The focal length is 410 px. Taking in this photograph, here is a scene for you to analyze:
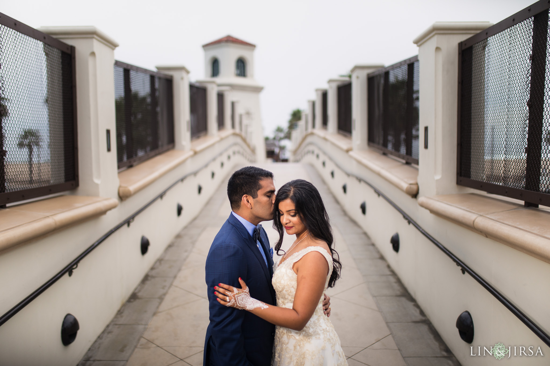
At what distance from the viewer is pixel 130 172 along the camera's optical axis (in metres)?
5.71

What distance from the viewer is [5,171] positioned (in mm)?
3166

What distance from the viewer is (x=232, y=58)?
34844 millimetres

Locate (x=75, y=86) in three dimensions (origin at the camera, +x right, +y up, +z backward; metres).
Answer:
(-1.98, 0.96, -4.07)

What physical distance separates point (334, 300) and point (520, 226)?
2645 millimetres

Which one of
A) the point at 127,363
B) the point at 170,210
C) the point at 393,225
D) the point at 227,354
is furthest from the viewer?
the point at 170,210

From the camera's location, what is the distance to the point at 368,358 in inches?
146

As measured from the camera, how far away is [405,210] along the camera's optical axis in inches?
203

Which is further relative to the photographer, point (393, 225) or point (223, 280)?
point (393, 225)

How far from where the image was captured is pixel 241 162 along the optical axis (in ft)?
58.6

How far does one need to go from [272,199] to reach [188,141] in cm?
652

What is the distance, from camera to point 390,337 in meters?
4.04

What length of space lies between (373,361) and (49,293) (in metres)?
2.78

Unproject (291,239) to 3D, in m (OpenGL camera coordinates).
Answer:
(0.28, -0.96, -6.92)

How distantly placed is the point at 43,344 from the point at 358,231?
5285mm

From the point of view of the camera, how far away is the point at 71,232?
355 centimetres

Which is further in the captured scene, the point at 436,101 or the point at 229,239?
the point at 436,101

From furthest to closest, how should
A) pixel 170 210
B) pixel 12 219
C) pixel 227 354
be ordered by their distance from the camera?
pixel 170 210 → pixel 12 219 → pixel 227 354

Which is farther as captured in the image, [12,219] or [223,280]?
[12,219]

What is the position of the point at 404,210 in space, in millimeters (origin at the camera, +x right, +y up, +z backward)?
(1640, -347, -5188)

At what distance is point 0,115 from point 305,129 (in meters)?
18.1

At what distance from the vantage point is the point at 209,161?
10.3 m

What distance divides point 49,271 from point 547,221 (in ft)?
11.8
